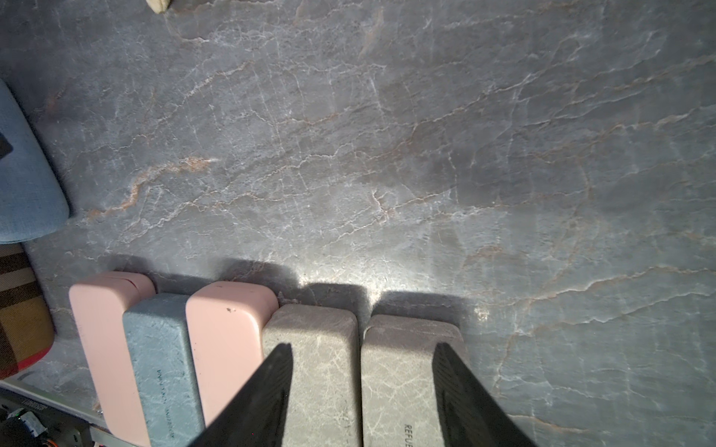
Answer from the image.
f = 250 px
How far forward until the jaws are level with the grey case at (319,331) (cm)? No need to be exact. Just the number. 5
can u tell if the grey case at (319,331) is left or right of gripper left
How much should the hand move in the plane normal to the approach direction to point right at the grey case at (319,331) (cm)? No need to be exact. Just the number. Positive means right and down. (-3, 5)
